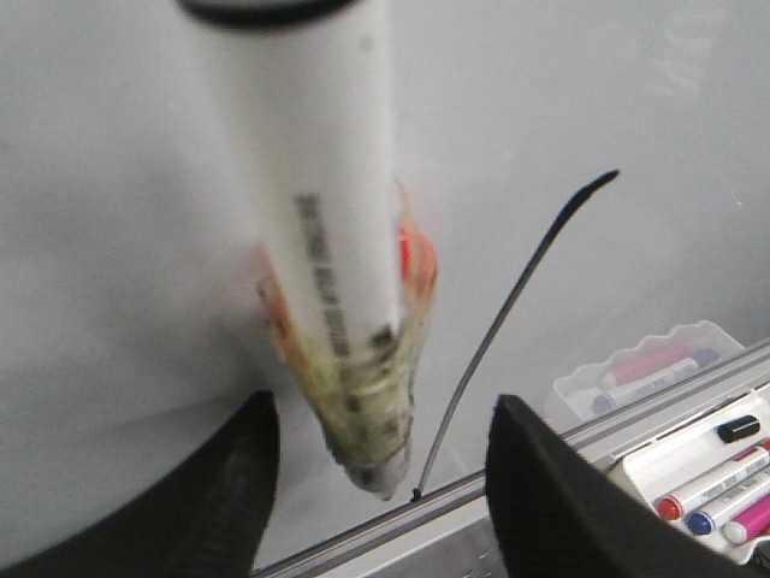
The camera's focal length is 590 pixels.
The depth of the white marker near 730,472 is 455 mm.
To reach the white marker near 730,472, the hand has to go right.
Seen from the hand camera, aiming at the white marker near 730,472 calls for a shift down.
